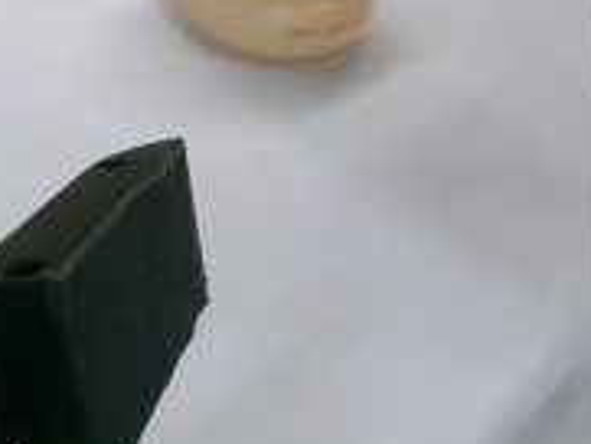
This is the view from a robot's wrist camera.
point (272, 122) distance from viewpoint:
31.5 cm.
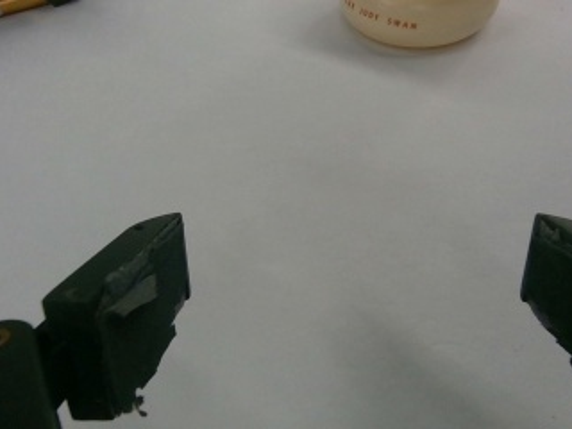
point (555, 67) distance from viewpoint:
21.4 cm.
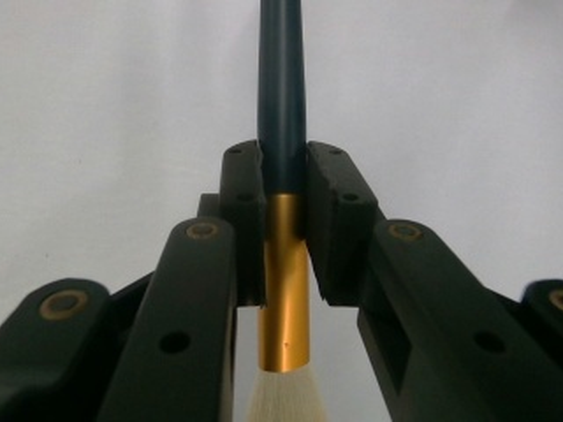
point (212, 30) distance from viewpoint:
15.5 cm.
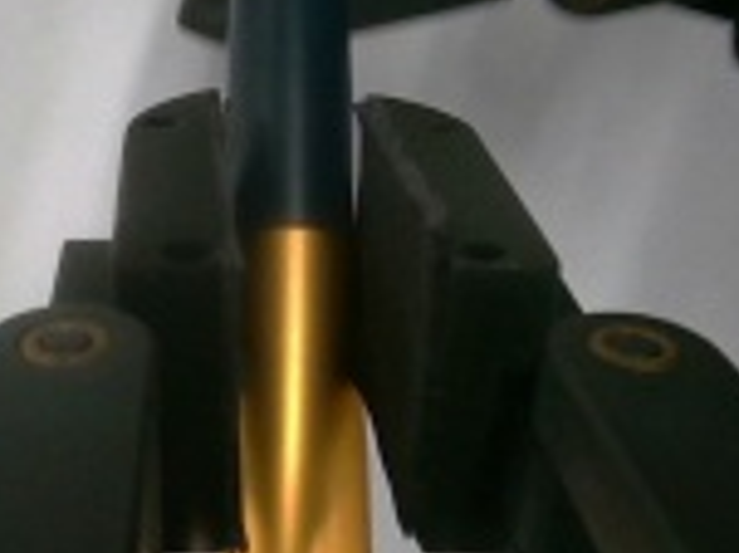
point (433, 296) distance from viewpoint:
8.5 cm.
